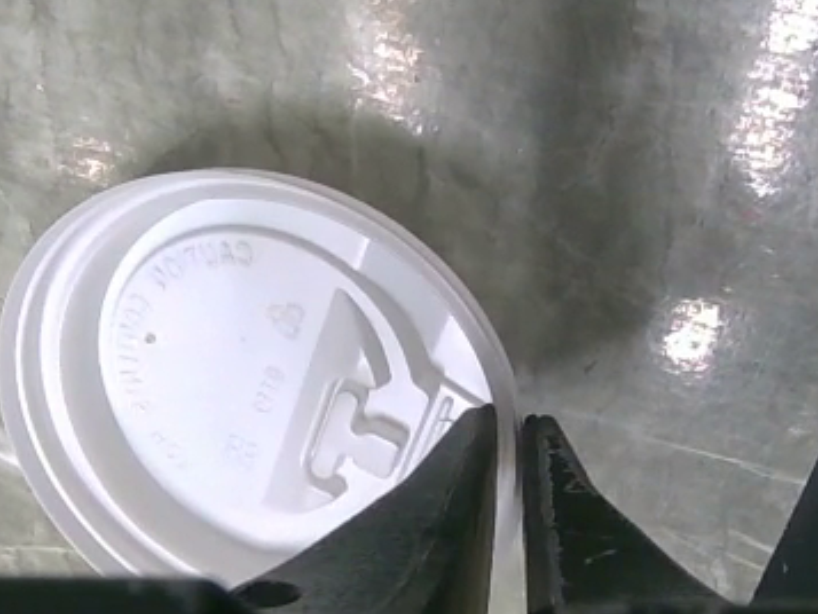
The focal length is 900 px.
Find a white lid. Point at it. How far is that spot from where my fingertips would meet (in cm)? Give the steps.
Where the fingertips would meet: at (511, 433), depth ≈ 14.9 cm
White lid: at (237, 353), depth ≈ 16.1 cm
Ahead = object depth - fingertip depth = 16.1 - 14.9 = 1.2 cm
Right of the fingertips ≈ -5.0 cm
Down from the fingertips ≈ -1.3 cm
Total distance = √(ahead² + right² + down²) = √(1.2² + (-5.0)² + (-1.3)²) = 5.3 cm
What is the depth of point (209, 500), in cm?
17.6
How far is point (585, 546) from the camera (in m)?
0.090
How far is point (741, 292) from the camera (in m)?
0.154
